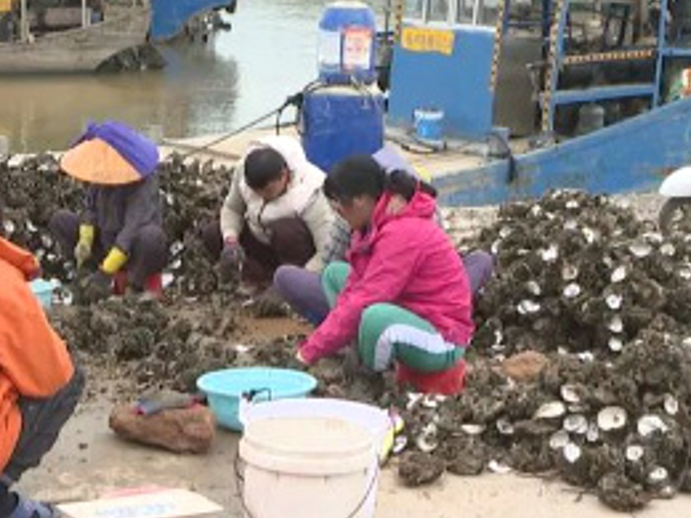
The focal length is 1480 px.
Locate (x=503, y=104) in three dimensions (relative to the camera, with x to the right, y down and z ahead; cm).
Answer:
(126, -124, 1232)

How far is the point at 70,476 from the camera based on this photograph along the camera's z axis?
4693 millimetres

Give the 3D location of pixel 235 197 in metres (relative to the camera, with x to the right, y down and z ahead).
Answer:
(-0.51, -0.28, 6.88)

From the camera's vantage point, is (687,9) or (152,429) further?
(687,9)

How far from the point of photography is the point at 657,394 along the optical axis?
5021 millimetres

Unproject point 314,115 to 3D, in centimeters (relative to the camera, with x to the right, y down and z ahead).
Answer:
(-19, -86, 893)

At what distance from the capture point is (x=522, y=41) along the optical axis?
40.2 feet

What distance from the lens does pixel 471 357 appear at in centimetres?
645

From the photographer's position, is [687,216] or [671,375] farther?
[687,216]

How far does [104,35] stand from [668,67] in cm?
1946

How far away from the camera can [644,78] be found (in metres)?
12.9

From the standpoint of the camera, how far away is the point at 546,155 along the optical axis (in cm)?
1161

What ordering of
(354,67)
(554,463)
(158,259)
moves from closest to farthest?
(554,463)
(158,259)
(354,67)

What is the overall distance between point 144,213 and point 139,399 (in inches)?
64.6

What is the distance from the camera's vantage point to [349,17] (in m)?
9.86

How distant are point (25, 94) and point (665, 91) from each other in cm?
1830

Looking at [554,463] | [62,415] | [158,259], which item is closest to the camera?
[62,415]

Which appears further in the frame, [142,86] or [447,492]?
[142,86]

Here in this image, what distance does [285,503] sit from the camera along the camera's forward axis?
12.2 ft

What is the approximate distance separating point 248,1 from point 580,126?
38611mm

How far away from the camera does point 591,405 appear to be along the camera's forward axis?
497cm

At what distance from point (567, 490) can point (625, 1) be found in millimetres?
8697

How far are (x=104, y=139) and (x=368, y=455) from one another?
10.6 ft
